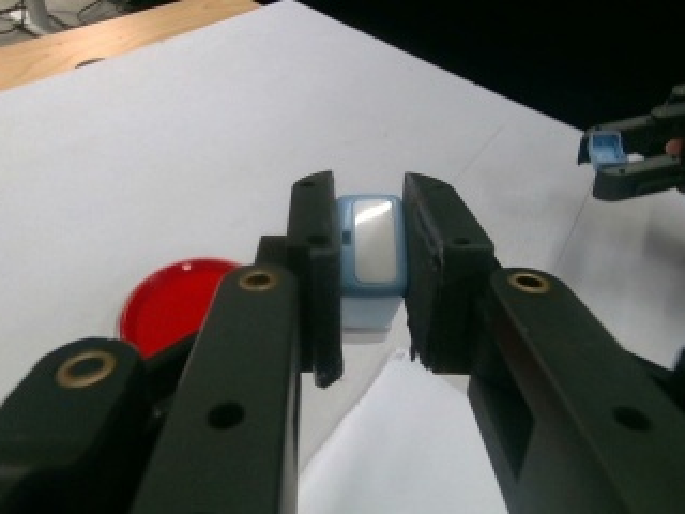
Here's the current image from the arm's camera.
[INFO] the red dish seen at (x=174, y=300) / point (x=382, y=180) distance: 17.8 cm
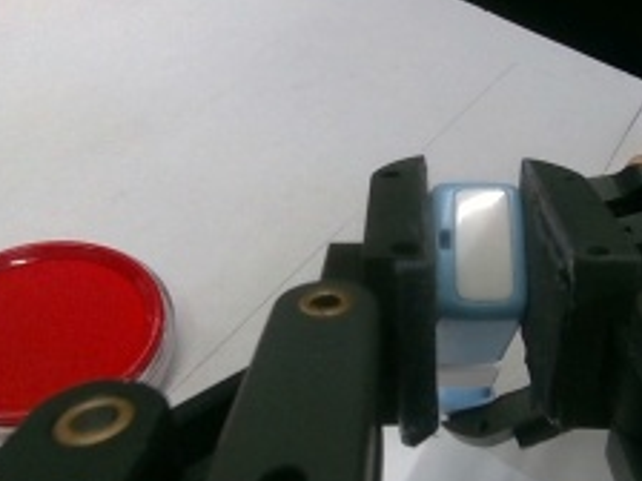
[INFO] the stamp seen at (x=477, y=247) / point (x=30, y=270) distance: 19.2 cm
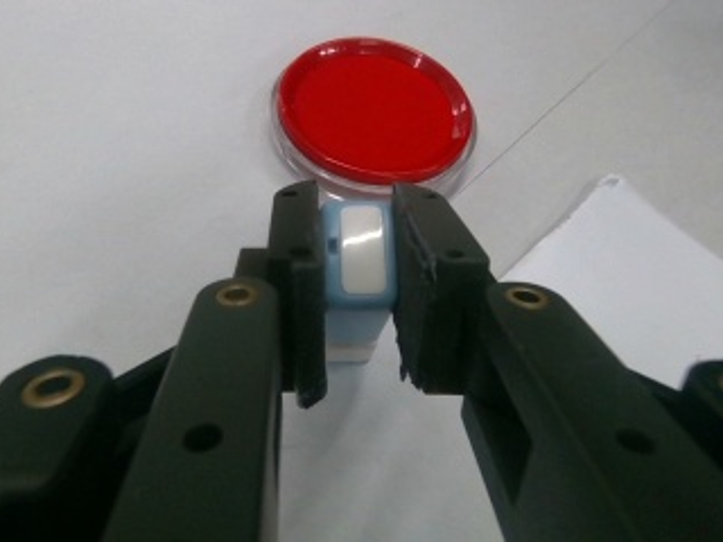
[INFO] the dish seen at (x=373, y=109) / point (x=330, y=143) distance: 2.5 cm
